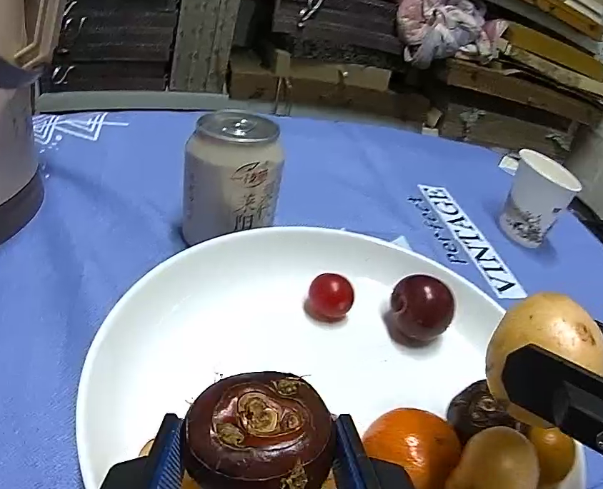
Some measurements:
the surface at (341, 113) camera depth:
128.5 centimetres
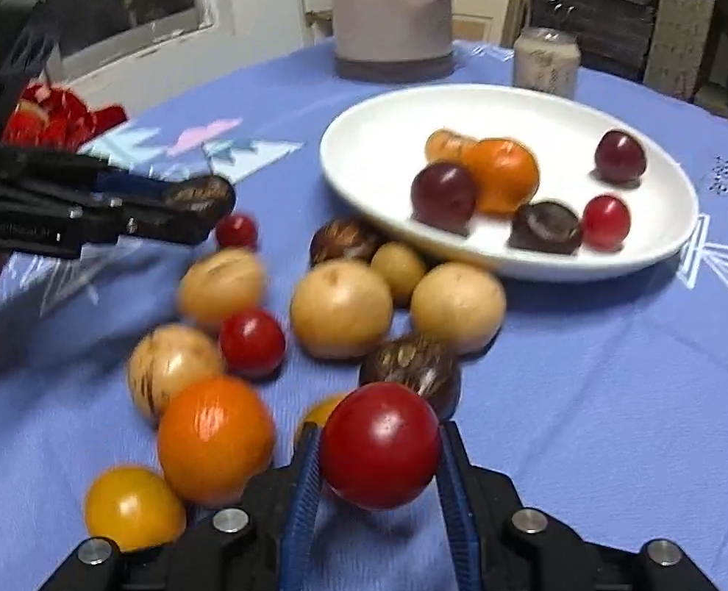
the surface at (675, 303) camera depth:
21.1 centimetres
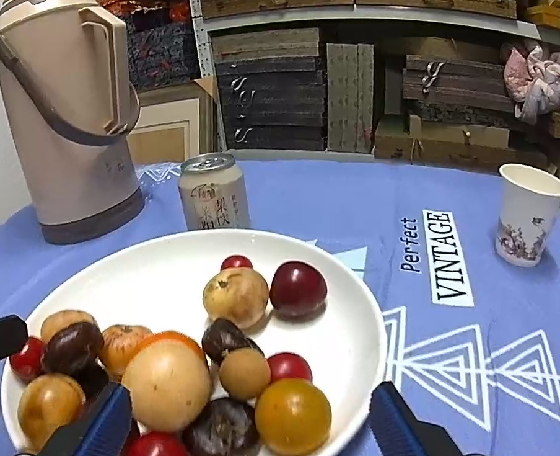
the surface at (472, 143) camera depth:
113.5 centimetres
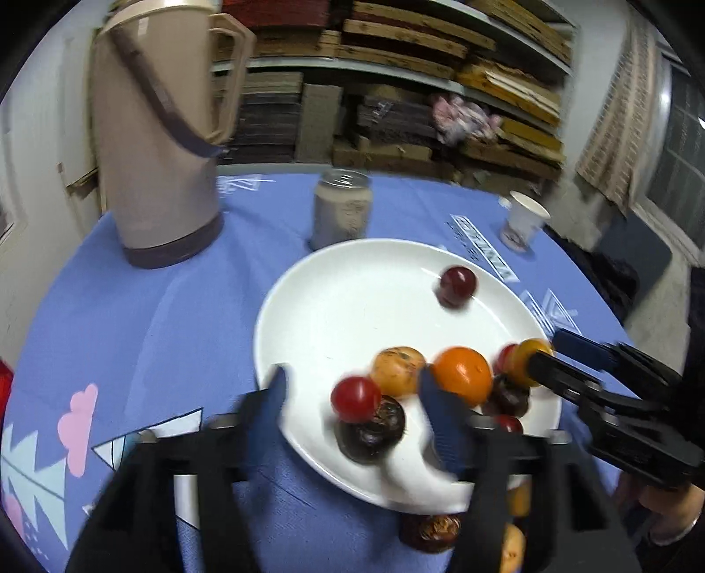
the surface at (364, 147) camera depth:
111.1 centimetres
